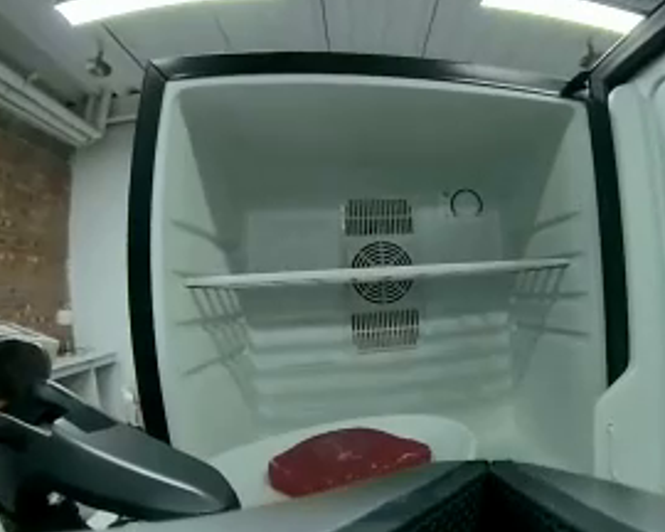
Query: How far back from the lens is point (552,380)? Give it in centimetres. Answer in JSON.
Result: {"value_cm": 35.7}
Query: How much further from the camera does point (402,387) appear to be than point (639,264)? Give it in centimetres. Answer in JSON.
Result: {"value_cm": 27.9}
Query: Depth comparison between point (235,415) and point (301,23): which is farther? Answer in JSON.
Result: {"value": "point (301,23)"}
